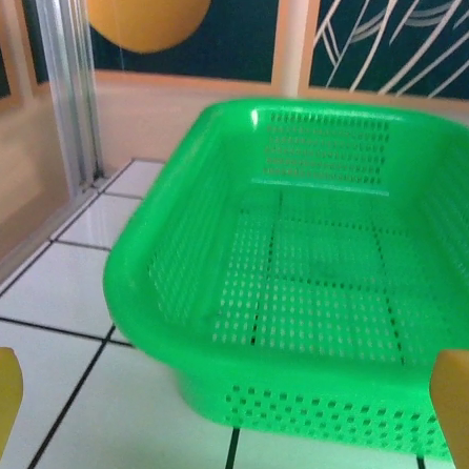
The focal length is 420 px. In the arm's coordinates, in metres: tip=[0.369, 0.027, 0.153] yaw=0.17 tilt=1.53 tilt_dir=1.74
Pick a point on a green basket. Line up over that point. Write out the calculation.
Green basket: pixel (200, 269)
Where the gripper would land: below the image
Gap right in the image ≈ -0.012 m
Gap up in the image ≈ 0.200 m
Image right, in the arm's axes = (cos(yaw), sin(yaw)) = (cos(0.17), sin(0.17)) = (0.986, 0.169)
Image up, in the arm's axes = (-sin(yaw), cos(yaw)) = (-0.169, 0.986)
Move = gap right * image right + gap up * image up = -0.012 * (0.986, 0.169) + 0.200 * (-0.169, 0.986) = (-0.046, 0.195) m
New position = tip + move = (0.369, 0.027) + (-0.046, 0.195) = (0.323, 0.222) m
Length of the move = sqrt((-0.046)^2 + 0.195^2) = 0.200 m
Lined up to begin with (within 0.02 m)? 0.200 >= 0.02, so no
